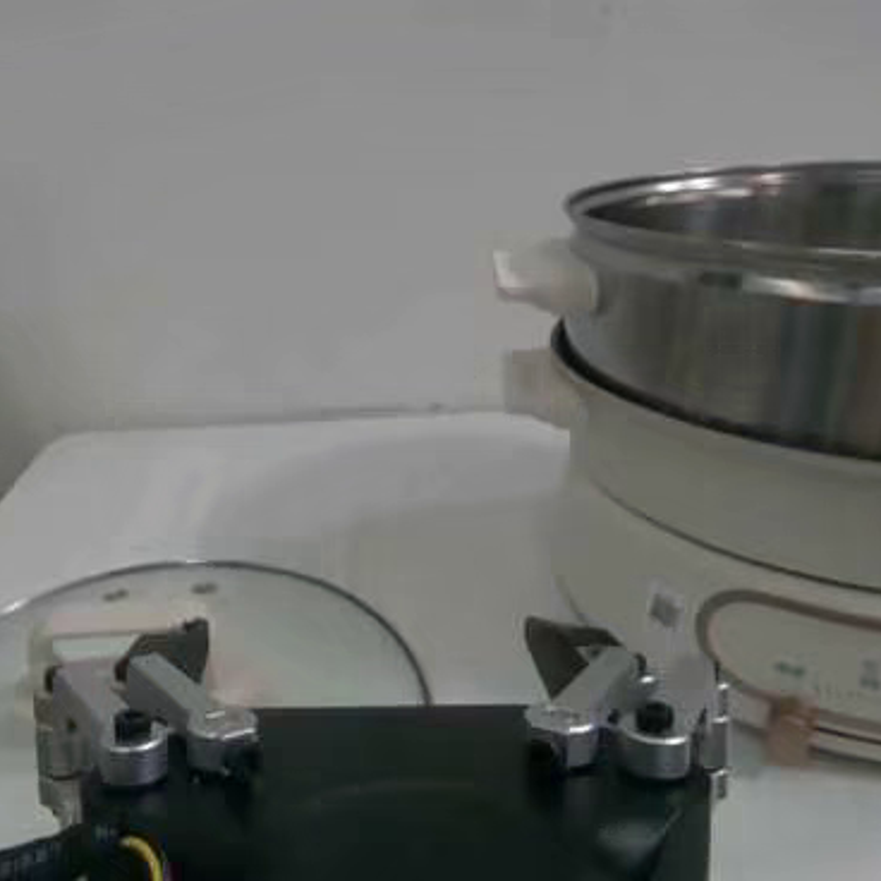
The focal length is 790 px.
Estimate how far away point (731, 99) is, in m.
0.621
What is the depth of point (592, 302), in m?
0.354
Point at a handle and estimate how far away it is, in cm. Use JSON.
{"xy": [542, 276], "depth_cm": 36.6}
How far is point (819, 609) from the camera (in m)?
0.306
